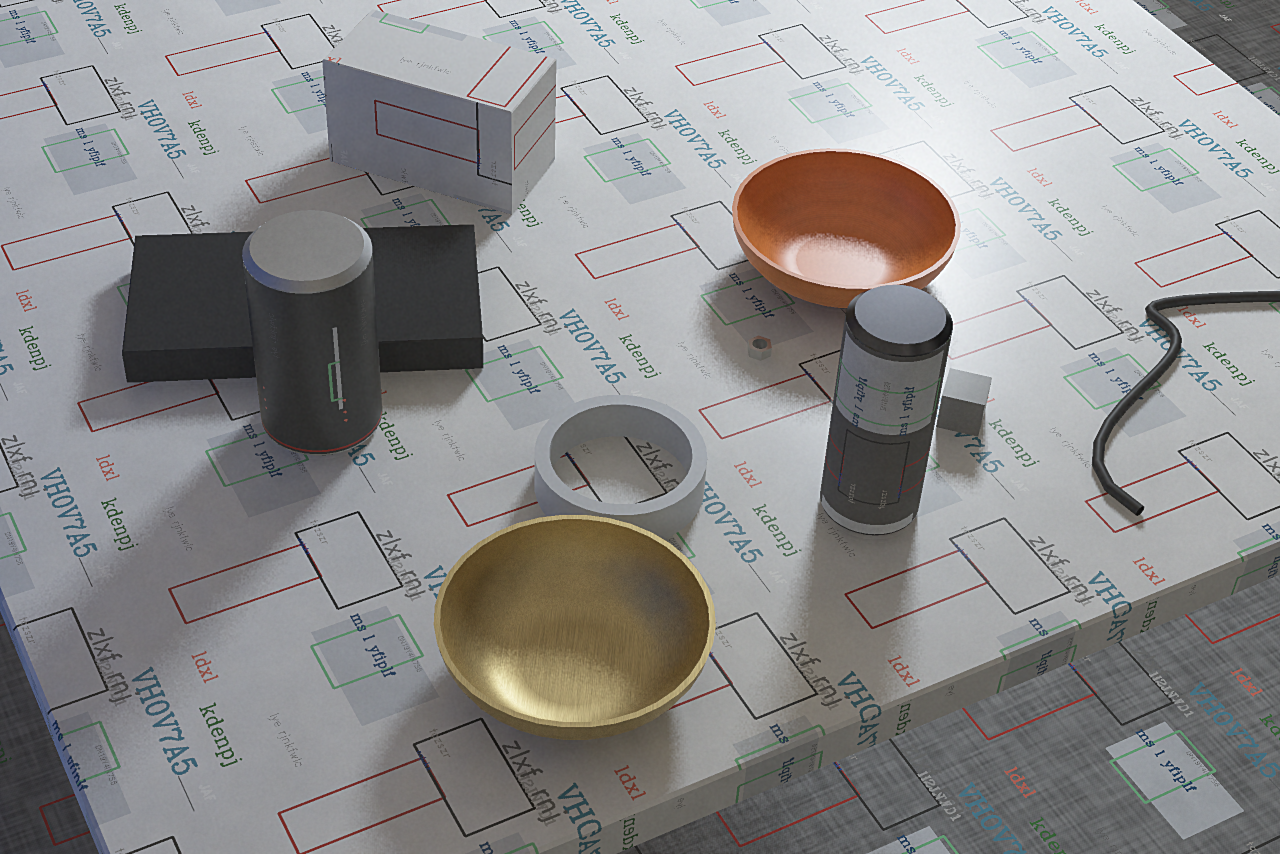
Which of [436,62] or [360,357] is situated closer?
[360,357]

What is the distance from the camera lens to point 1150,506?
1116 mm

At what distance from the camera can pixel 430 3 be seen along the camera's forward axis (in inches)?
57.13

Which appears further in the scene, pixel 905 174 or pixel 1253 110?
pixel 1253 110

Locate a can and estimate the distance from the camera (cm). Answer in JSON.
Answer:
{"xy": [314, 331], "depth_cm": 105.3}

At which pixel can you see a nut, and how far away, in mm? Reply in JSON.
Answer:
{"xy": [759, 344], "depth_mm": 1196}

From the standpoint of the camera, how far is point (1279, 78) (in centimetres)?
297.1

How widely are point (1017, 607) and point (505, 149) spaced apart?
1.384ft

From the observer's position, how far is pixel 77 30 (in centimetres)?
140.8

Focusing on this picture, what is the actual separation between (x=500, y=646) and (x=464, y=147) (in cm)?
36.9

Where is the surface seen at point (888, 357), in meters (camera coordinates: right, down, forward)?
(0.120, -0.034, 1.002)

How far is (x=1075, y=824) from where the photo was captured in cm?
200.4

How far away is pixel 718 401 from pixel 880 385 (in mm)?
165

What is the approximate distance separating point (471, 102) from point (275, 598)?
0.349m

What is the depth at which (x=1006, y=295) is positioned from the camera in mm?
1242

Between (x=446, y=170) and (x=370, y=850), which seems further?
(x=446, y=170)

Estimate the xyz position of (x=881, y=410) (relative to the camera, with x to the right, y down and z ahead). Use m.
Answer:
(0.120, -0.008, 1.026)

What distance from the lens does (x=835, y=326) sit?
1214mm

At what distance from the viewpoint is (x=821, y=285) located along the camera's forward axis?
46.45 inches
